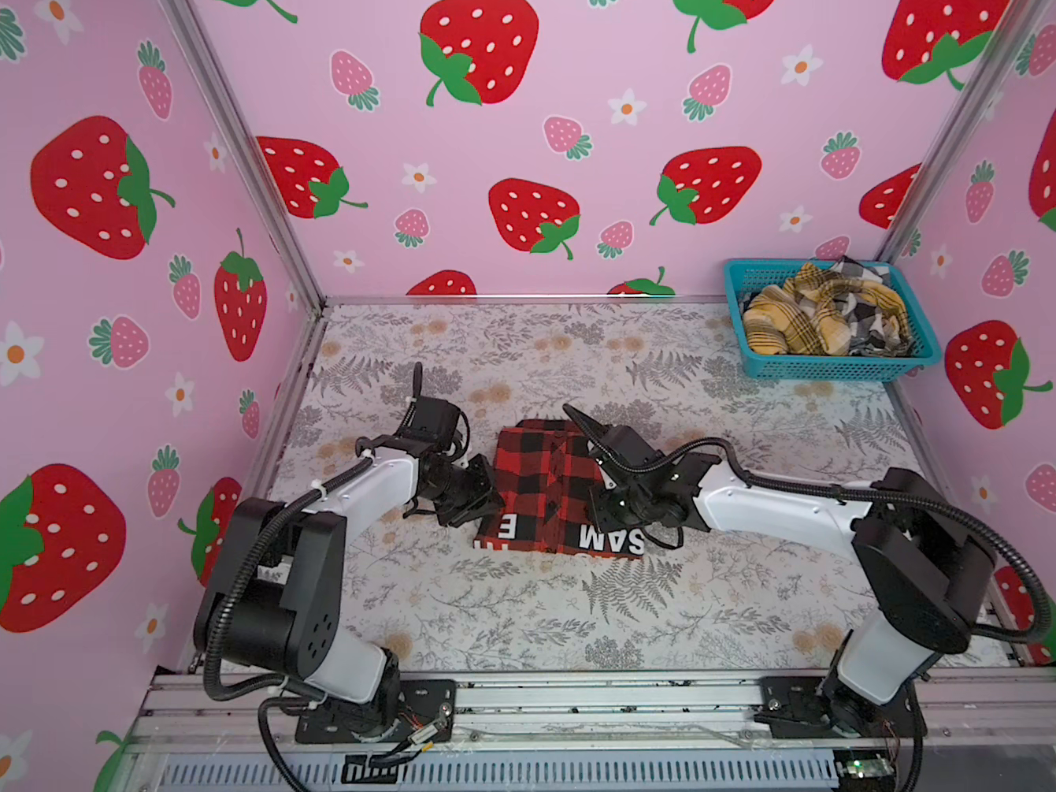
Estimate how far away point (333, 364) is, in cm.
112.9
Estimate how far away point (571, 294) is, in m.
1.265
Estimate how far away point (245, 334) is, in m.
1.007
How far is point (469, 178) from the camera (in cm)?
105.8
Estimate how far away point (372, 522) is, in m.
0.580
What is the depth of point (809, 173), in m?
1.052
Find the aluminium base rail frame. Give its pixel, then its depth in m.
(174, 732), 0.744 m
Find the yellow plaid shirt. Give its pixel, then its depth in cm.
(803, 316), 105.9 cm
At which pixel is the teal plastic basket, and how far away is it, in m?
(796, 321), 1.058 m
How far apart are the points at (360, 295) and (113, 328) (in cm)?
57.0
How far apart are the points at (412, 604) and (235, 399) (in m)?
0.470
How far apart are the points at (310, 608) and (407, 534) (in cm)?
47.6
